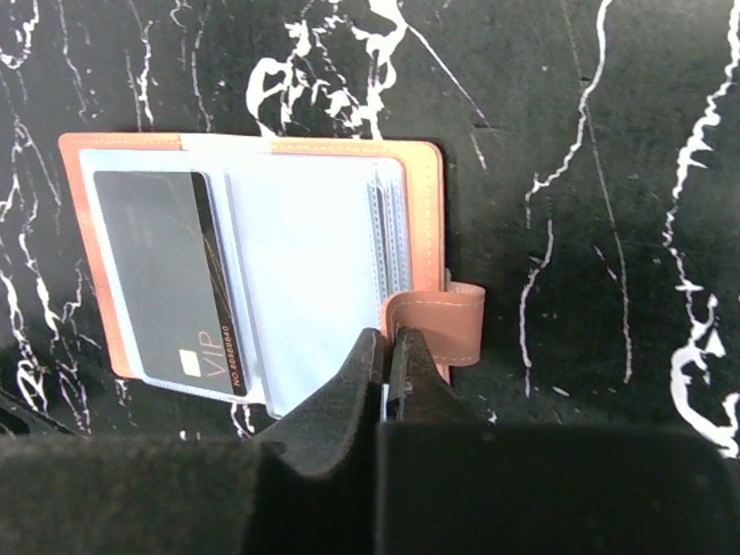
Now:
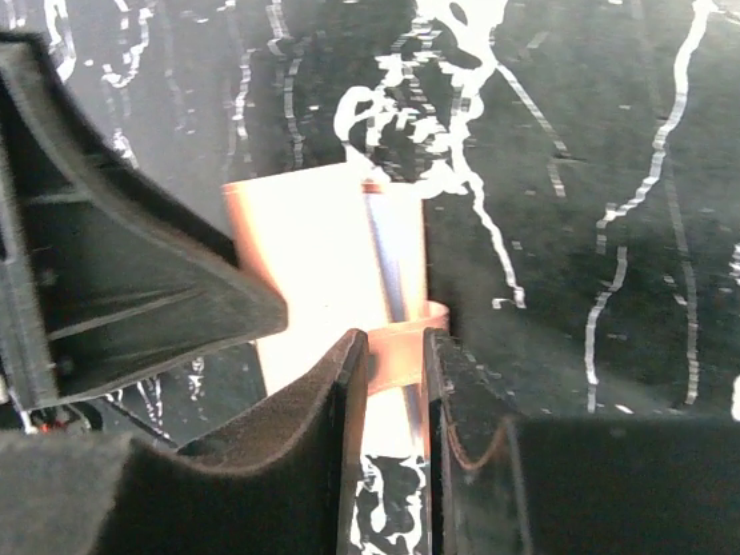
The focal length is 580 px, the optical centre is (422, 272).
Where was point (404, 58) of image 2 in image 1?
[311, 24]
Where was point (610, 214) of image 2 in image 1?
[535, 185]
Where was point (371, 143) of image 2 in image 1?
[284, 120]
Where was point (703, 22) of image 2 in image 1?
out of view
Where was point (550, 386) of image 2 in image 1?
[484, 371]
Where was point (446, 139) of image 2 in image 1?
[361, 112]
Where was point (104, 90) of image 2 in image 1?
out of view
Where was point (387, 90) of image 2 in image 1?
[295, 60]
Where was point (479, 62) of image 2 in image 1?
[393, 25]
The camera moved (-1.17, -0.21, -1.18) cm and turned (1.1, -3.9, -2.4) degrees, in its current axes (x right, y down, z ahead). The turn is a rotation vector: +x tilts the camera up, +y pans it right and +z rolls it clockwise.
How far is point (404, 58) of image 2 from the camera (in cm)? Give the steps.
Match in image 1: (311, 24)
Lens distortion: small
With the camera's turn undone = (311, 24) rotated by (-1.1, 3.9, 2.4) degrees = (362, 36)
Shift in x = 362 - 404 = -42 px
Pixels from centre = 362 - 422 = -60 px
Depth = (focal length * move right - pixels from centre * move ahead) / shift = (580 * (-1.17) - (-60) * (-1.18)) / (-42) = (-678.6 - 70.8) / (-42) = -749.4 / (-42) = 17.8 cm
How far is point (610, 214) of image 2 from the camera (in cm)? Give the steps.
Match in image 1: (535, 185)
Lens distortion: small
With the camera's turn undone = (535, 185) rotated by (-1.1, 3.9, 2.4) degrees = (580, 201)
Shift in x = 580 - 610 = -30 px
Pixels from centre = 580 - 422 = 158 px
Depth = (focal length * move right - pixels from centre * move ahead) / shift = (580 * (-1.17) - 158 * (-1.18)) / (-30) = (-678.6 - (-186.44)) / (-30) = -492.16 / (-30) = 16.4 cm
